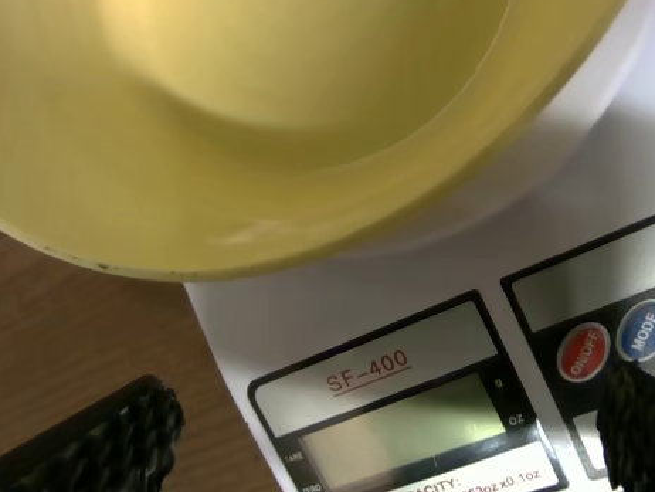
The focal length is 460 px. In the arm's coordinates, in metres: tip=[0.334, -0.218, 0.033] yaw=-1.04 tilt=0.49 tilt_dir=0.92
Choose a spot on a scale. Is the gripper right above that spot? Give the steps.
Scale: pixel (414, 362)
Spot straight below the gripper: (401, 369)
Error right in the image ~ 0.003 m
Error up in the image ~ 0.003 m
Image right, in the arm's axes = (cos(yaw), sin(yaw)) = (cos(-1.04), sin(-1.04)) = (0.506, -0.862)
Image up, in the arm's axes = (-sin(yaw), cos(yaw)) = (0.862, 0.506)
Move = error right * image right + error up * image up = 0.003 * (0.506, -0.862) + 0.003 * (0.862, 0.506) = (0.004, -0.001) m
Goal = tip + move = (0.334, -0.218) + (0.004, -0.001) = (0.338, -0.219) m
Length of the move = sqrt(0.004**2 + (-0.001)**2) = 0.004 m
Lined up (within 0.02 m)? 0.004 < 0.02, so yes
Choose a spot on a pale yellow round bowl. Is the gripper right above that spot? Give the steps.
Pale yellow round bowl: pixel (193, 128)
Spot straight below the gripper: (401, 369)
Error right in the image ~ -0.042 m
Error up in the image ~ 0.057 m
Image right, in the arm's axes = (cos(yaw), sin(yaw)) = (cos(-1.04), sin(-1.04)) = (0.506, -0.862)
Image up, in the arm's axes = (-sin(yaw), cos(yaw)) = (0.862, 0.506)
Move = error right * image right + error up * image up = -0.042 * (0.506, -0.862) + 0.057 * (0.862, 0.506) = (0.028, 0.065) m
Goal = tip + move = (0.334, -0.218) + (0.028, 0.065) = (0.362, -0.153) m
Length of the move = sqrt(0.028**2 + 0.065**2) = 0.071 m
Lined up (within 0.02 m)? 0.071 >= 0.02, so no
